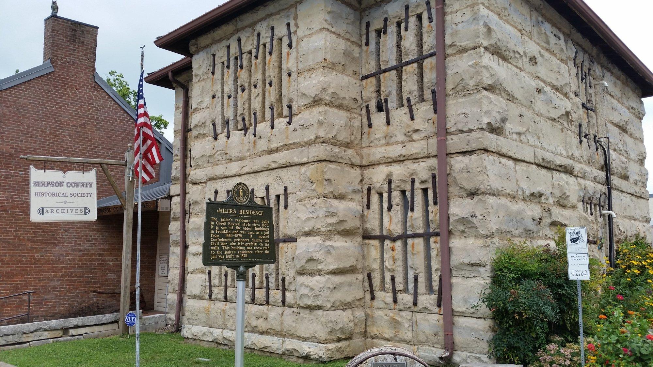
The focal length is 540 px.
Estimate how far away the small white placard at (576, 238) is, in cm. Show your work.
Opposite edges: (576, 227), (576, 253)
Real span ≈ 31.5 cm
Span in the image = 253 − 227 = 26 px
Distance = focal length × real span / span in the image = 540 × 31.5 / 26 = 654.2 cm
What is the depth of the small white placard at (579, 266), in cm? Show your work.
Opposite edges: (578, 253), (578, 279)
Real span ≈ 31.1 cm
Span in the image = 279 − 253 = 26 px
Distance = focal length × real span / span in the image = 540 × 31.1 / 26 = 645.9 cm
